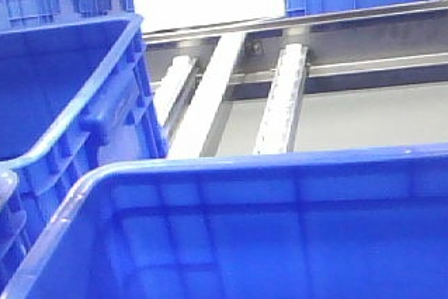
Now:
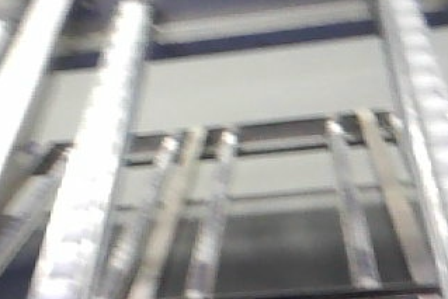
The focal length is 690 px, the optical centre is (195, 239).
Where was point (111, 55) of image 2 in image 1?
[279, 80]
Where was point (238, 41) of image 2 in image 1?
[377, 76]
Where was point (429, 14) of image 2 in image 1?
out of view
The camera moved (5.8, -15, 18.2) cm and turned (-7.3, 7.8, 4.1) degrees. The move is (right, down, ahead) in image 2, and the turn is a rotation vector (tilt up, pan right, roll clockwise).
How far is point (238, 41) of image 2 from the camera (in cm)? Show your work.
Same point in image 1: (377, 76)
Lens distortion: small
Without the rotation = (377, 76) rotated by (7.3, -7.8, -4.1) degrees = (269, -24)
Parallax in y = -24 - 41 = -65 px
Pixels from centre = -24 - 239 = -263 px
Depth = (focal length * move down - pixels from centre * move ahead) / parallax = (690 * (-15) - (-263) * 18.2) / (-65) = (-10350 - (-4786.6)) / (-65) = -5563.4 / (-65) = 85.6 cm
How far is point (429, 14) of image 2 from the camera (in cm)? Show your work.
Same point in image 1: out of view, so can't triangulate
Depth by eye ~ 83.0 cm
